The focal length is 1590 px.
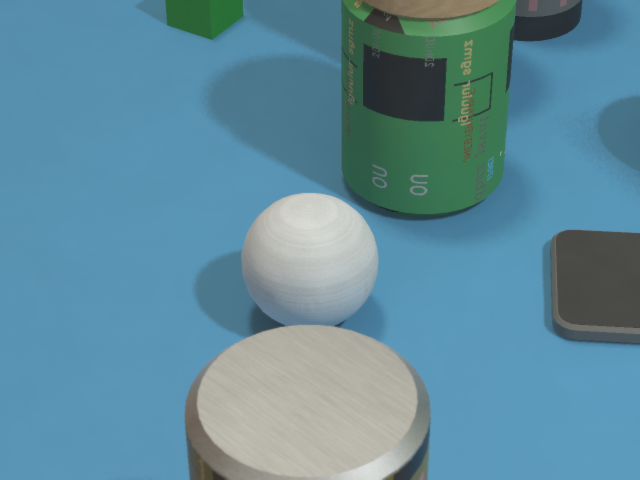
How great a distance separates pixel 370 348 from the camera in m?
0.493

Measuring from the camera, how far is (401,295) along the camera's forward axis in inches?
26.97

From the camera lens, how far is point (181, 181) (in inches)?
29.66

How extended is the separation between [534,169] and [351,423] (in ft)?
1.043

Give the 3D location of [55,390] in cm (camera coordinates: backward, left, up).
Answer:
(-64.0, 10.6, -6.1)

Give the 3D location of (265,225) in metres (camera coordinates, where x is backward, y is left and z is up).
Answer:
(-0.642, 0.022, 0.006)

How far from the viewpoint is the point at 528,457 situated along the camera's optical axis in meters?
0.608

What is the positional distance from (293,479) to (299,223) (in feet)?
0.654

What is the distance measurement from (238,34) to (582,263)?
26.3 centimetres

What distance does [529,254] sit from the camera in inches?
27.82

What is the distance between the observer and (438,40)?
26.20 inches

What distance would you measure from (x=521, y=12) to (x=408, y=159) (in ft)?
0.575

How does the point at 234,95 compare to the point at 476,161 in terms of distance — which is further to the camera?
the point at 234,95

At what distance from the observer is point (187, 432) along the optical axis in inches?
18.55

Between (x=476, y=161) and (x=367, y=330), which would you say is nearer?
(x=367, y=330)

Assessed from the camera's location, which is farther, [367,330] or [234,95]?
[234,95]

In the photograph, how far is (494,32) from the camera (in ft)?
2.216

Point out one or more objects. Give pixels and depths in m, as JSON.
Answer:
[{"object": "ball", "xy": [309, 260], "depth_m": 0.630}]
